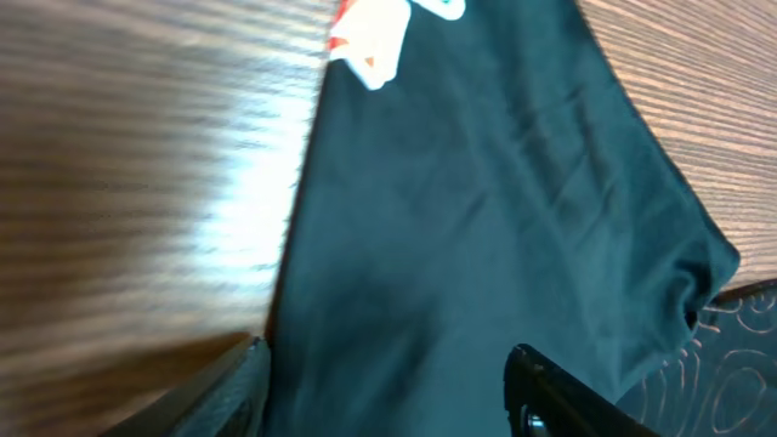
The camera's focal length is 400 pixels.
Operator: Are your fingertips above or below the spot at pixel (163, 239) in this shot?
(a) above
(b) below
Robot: b
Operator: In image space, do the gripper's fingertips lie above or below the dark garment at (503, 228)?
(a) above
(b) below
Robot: b
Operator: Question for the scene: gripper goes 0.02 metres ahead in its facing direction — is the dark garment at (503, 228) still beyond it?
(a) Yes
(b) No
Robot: a
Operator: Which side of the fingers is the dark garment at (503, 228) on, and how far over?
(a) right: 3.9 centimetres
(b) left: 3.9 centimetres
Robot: a
